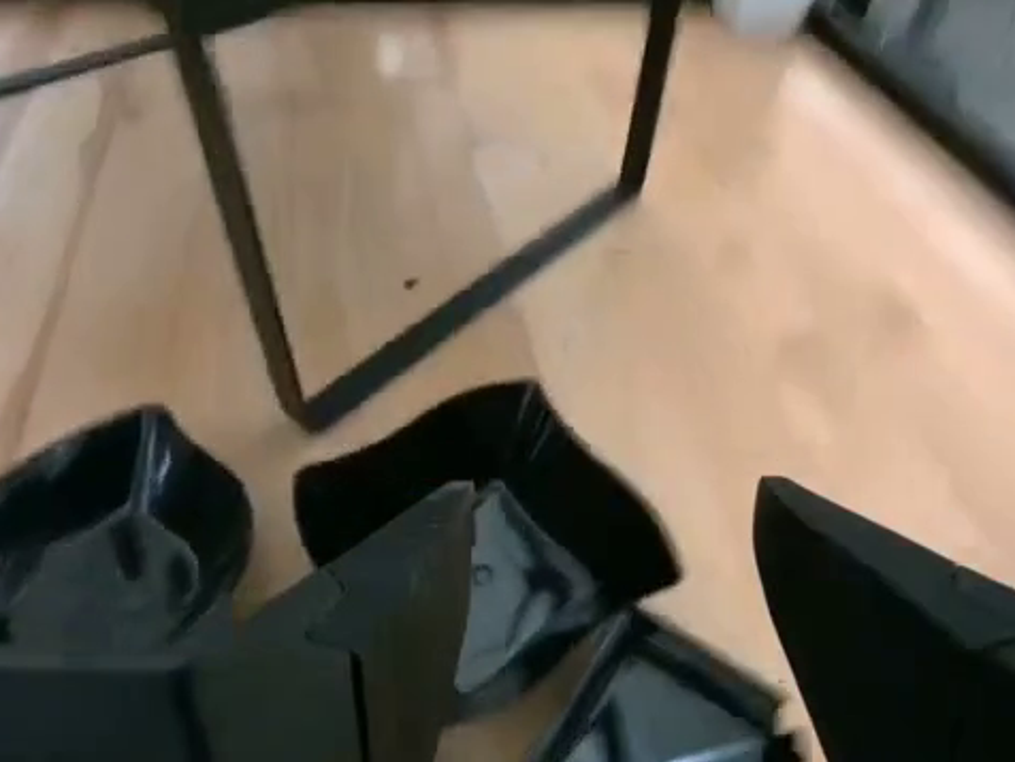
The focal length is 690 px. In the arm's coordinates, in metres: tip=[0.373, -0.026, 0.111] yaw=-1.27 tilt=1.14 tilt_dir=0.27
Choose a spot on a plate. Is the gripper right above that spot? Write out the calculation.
Plate: pixel (495, 524)
Where the gripper would land: (558, 730)
Gap right in the image ≈ -0.020 m
Gap up in the image ≈ 0.055 m
Image right, in the arm's axes = (cos(yaw), sin(yaw)) = (cos(-1.27), sin(-1.27)) = (0.296, -0.955)
Image up, in the arm's axes = (-sin(yaw), cos(yaw)) = (0.955, 0.296)
Move = gap right · image right + gap up · image up = -0.020 · (0.296, -0.955) + 0.055 · (0.955, 0.296) = (0.047, 0.035) m
New position = tip + move = (0.373, -0.026) + (0.047, 0.035) = (0.420, 0.009) m
Distance to move = √(0.047² + 0.035²) = 0.059 m
Lined up (within 0.02 m)? 0.059 ≥ 0.02, so no
